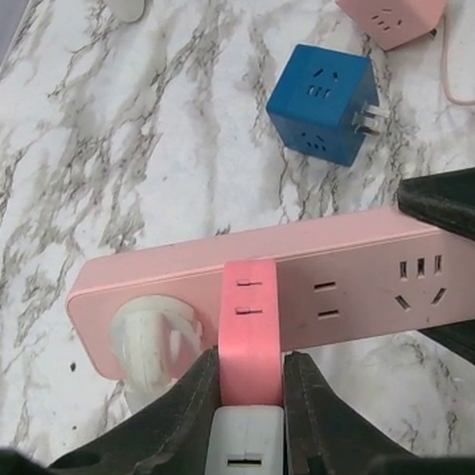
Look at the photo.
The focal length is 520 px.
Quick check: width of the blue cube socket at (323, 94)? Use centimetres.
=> 6.5 cm
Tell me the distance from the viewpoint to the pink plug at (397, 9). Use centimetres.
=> Depth: 37.5 cm.
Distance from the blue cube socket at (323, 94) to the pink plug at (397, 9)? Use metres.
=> Just about 0.088 m.
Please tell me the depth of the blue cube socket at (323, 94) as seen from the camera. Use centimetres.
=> The depth is 36.2 cm.
